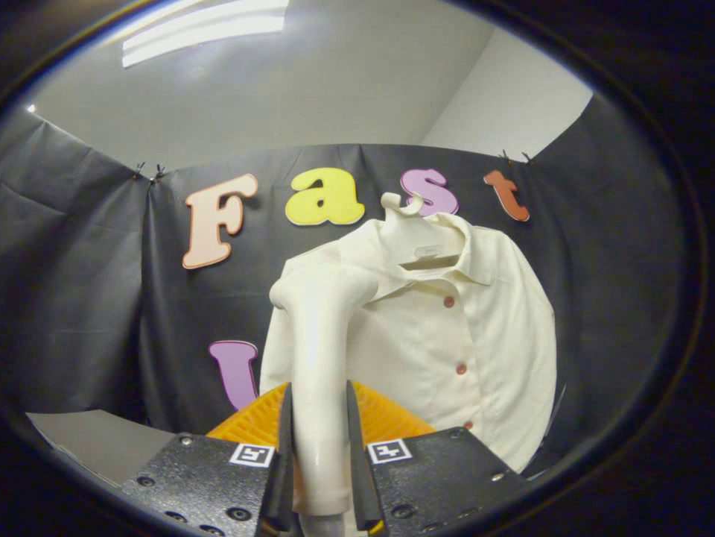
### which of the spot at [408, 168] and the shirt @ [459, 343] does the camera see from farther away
spot at [408, 168]

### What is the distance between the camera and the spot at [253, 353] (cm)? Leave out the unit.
54.5

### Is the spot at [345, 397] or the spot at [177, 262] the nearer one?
spot at [345, 397]

